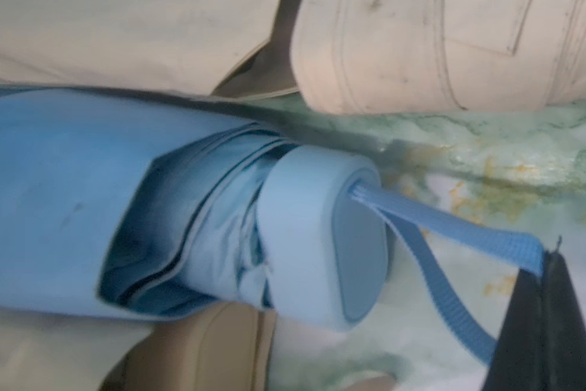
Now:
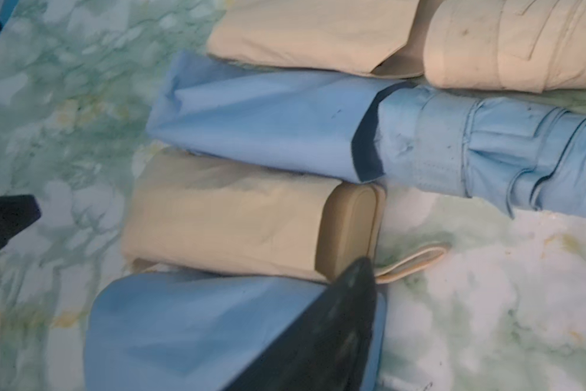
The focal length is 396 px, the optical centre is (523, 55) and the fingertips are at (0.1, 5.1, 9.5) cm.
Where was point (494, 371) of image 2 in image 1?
out of view
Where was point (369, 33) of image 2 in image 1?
[201, 23]
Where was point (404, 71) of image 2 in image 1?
[279, 84]
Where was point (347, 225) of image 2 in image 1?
[189, 382]
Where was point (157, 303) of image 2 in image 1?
out of view
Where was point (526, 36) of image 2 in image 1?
[504, 4]
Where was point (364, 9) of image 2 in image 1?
out of view
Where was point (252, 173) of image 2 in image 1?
out of view
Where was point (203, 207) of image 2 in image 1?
out of view
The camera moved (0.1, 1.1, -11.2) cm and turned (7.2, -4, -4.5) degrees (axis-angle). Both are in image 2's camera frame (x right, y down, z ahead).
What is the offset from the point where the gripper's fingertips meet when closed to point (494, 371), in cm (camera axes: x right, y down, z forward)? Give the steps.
Match in image 1: out of view, so can't triangulate
Estimated depth ≈ 20.9 cm
Right of the camera ≈ -1.6 cm
Down from the camera ≈ 15.6 cm
From the fingertips = (right, down, depth) − fingertips = (-1.6, 15.6, 20.9) − (0.1, 5.1, 9.5) = (-1.7, 10.5, 11.4) cm
Between the fingers? no
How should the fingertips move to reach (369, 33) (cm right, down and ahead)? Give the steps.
Match in image 1: (201, 23)
Lens distortion: small
Corrected for the turn = (201, 23) rotated by (-7.2, 4, 4.5) degrees = (248, 50)
Parallax in x = 248 − 369 = -121 px
Pixels from centre = 248 − 523 = -275 px
Depth = (focal length × move right − pixels from centre × move ahead) ÷ parallax = (396 × 0.1 − (-275) × (-11.2)) ÷ (-121) = (39.6 − 3080) ÷ (-121) = -3040.4 ÷ (-121) = 25.1 cm
Right of the camera = (x − centre x) × depth ÷ focal length = (369 − 523) × 25.1 ÷ 396 = -9.8 cm
Down from the camera = (y − centre y) × depth ÷ focal length = (33 − 55) × 25.1 ÷ 396 = -1.4 cm
From the fingertips = (right, down, depth) − fingertips = (-9.8, -1.4, 25.1) − (0.1, 5.1, 9.5) = (-9.9, -6.5, 15.6) cm
Between the fingers? no
